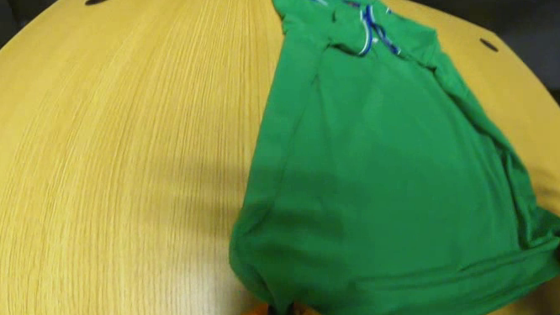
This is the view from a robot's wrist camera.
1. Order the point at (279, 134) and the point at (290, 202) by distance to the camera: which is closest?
the point at (290, 202)
